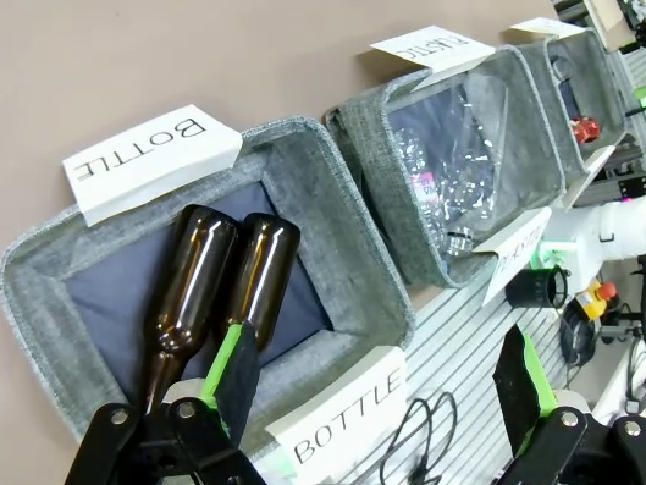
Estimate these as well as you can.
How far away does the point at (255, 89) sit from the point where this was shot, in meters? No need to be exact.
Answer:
0.43 meters or so.
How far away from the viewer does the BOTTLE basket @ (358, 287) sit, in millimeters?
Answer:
Around 408 millimeters.
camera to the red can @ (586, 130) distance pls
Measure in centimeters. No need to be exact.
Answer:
I'd estimate 68 centimeters.
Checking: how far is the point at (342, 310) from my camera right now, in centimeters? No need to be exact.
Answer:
Maybe 43 centimeters.
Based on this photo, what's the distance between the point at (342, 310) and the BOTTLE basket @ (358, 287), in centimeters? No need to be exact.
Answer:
approx 4 centimeters
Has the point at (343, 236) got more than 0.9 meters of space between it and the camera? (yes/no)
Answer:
no
